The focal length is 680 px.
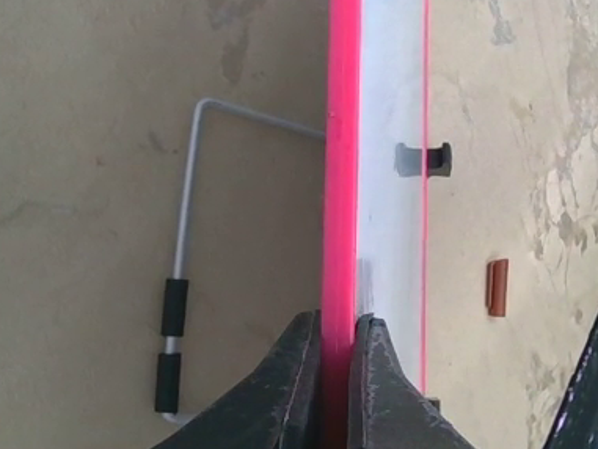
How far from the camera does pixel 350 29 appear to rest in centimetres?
12.9

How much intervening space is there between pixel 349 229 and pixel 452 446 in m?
0.057

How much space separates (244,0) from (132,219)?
131 millimetres

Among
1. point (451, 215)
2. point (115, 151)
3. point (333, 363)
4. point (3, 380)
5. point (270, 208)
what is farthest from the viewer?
point (451, 215)

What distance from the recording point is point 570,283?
1.766ft

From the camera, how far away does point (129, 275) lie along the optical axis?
1.024 ft

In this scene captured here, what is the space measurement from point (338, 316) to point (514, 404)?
0.402 meters

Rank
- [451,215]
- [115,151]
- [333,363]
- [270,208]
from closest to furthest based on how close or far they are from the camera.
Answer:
[333,363] < [115,151] < [270,208] < [451,215]

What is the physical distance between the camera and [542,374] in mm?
507

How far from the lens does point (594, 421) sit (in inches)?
21.32

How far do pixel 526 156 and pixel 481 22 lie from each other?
108 mm

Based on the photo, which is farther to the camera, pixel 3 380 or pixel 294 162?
pixel 294 162

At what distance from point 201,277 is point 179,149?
62mm

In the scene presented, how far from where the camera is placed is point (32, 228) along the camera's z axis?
28.9cm

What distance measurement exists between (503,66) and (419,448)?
18.26 inches

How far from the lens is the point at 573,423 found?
52.5cm

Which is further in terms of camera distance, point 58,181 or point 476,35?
point 476,35

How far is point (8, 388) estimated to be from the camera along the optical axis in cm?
27.9

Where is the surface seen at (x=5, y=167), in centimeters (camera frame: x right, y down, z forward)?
(-11.6, -2.3, 28.3)

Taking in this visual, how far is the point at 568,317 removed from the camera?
53.5 cm

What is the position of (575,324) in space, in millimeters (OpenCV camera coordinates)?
(231, 83, 539)

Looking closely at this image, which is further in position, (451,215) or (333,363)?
(451,215)

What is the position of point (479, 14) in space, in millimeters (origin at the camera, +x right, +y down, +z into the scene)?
(133, -154, 482)
